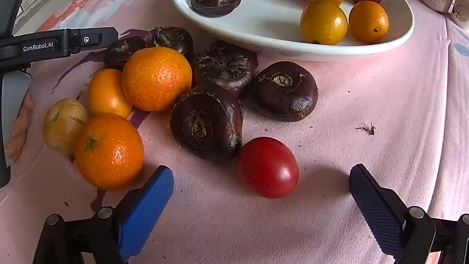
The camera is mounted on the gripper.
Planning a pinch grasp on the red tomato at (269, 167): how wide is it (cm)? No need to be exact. 3cm
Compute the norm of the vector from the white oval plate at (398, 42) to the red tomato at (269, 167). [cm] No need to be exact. 13cm
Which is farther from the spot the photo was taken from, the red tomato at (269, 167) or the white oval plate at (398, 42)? the white oval plate
